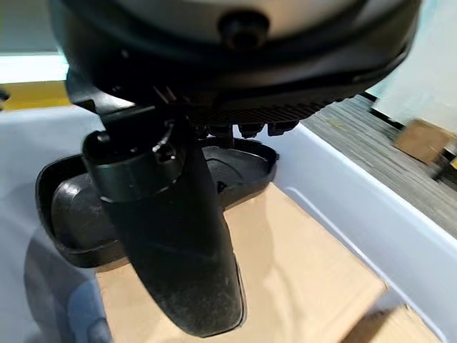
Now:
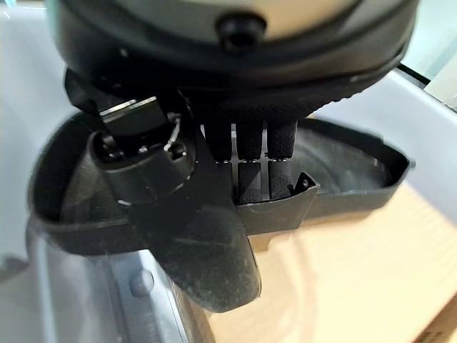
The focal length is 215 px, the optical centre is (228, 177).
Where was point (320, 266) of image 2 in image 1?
hidden
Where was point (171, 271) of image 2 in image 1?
on the gripper
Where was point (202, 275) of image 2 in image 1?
on the gripper
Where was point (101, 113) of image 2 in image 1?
on the gripper
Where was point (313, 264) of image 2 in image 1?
hidden
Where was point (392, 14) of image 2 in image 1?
on the gripper
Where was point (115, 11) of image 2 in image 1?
on the gripper
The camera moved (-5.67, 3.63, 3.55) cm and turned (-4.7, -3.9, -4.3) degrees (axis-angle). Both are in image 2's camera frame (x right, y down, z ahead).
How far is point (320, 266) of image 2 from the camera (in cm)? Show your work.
In image 1: hidden, so can't triangulate
Estimated depth ≈ 13.8 cm
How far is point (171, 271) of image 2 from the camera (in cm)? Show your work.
In image 1: it moves with the camera, so can't triangulate
Estimated depth ≈ 6.9 cm
